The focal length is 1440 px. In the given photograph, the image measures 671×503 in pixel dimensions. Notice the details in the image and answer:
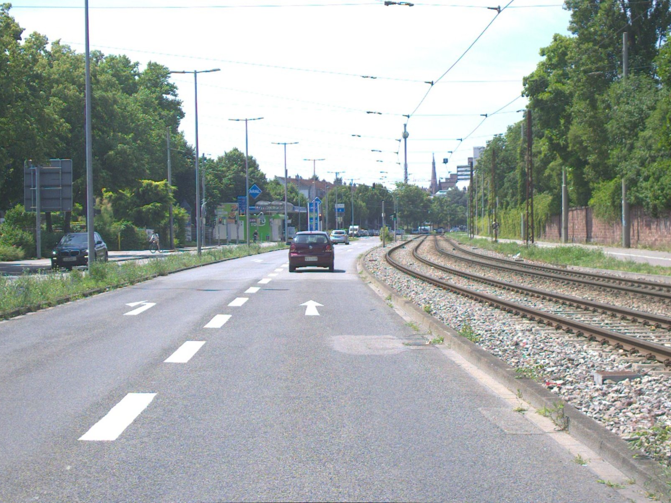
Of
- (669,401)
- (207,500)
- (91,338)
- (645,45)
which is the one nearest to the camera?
(207,500)

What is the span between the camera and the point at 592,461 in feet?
31.2

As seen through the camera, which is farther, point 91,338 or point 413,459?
point 91,338

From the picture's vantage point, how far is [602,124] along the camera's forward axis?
73346 millimetres

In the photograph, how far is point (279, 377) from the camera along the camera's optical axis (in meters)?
15.0

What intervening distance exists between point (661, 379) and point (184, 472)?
5653mm

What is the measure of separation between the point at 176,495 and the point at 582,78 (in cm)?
6740

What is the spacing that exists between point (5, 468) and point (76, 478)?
0.66 m

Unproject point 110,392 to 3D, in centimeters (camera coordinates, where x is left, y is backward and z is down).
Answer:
(209, -1330, 130)

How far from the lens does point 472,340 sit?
59.1 feet

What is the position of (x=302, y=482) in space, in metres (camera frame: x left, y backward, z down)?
(0.19, -8.62, 1.37)

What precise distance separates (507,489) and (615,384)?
4.56m

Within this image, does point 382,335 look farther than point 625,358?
Yes

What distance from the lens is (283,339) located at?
66.1ft

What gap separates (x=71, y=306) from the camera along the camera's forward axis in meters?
28.0

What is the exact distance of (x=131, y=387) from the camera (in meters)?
13.6

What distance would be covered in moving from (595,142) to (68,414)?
63.0 m

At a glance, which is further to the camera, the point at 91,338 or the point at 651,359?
the point at 91,338

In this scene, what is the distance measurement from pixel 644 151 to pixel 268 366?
2096 inches

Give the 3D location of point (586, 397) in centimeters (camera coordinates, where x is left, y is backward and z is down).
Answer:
(-210, -1206, 121)

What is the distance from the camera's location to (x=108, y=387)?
45.6 feet

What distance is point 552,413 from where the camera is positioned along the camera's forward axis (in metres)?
11.7

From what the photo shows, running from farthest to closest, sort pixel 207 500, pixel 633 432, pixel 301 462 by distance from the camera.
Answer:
pixel 633 432
pixel 301 462
pixel 207 500
